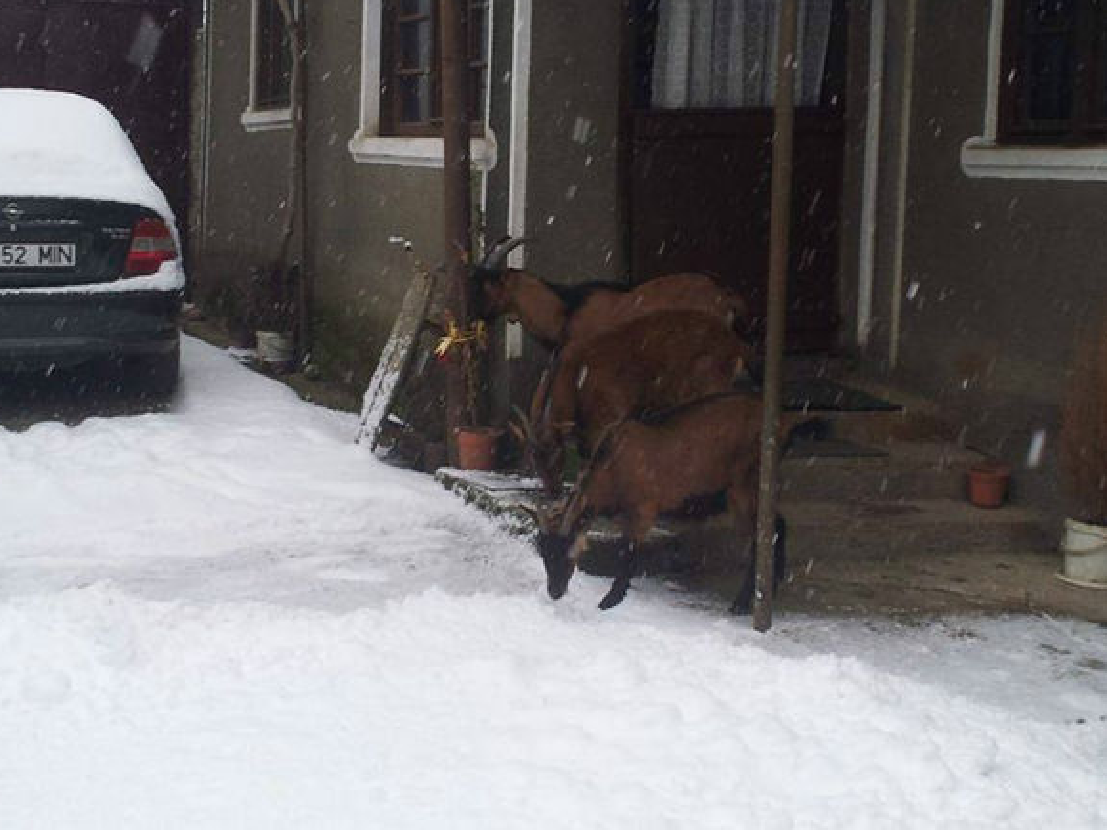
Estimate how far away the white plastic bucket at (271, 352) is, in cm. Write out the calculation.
Edges: (274, 330), (274, 368)
Real size: about 24.5 cm
Size in pixels = 368 - 330 = 38 px
Focal length: about 1650 px
Depth = focal length * real size / size in pixels = 1650 * 24.5 / 38 = 1063.8 cm
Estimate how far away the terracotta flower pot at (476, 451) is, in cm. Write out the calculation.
Edges: (453, 443), (498, 443)
Real size: about 19.9 cm
Size in pixels = 498 - 453 = 45 px
Depth = focal length * real size / size in pixels = 1650 * 19.9 / 45 = 729.7 cm
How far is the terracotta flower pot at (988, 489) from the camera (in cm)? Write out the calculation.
Edges: (988, 463), (988, 509)
Real size: about 18.7 cm
Size in pixels = 509 - 463 = 46 px
Depth = focal length * real size / size in pixels = 1650 * 18.7 / 46 = 670.8 cm
